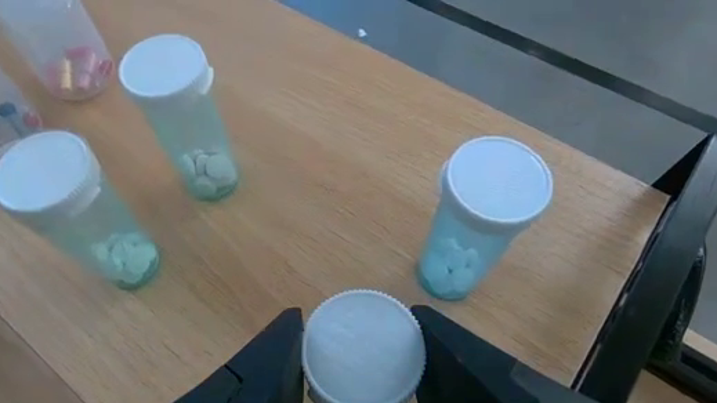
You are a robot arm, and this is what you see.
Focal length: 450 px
Suppose a robot labels objects in order along a horizontal pass, and the ribbed white cap seen at (x=47, y=171) gets a later label than the pale blue white-capped bottle seen at (x=495, y=181). Did it start at the right or left?
1) right 2) left
1)

With image x growing to the right, if the target is the ribbed white cap seen at (x=47, y=171) and the gripper is at the pale blue white-capped bottle seen at (x=495, y=181), is the error (target x minus gripper x) negative or positive?
1) negative 2) positive
1)

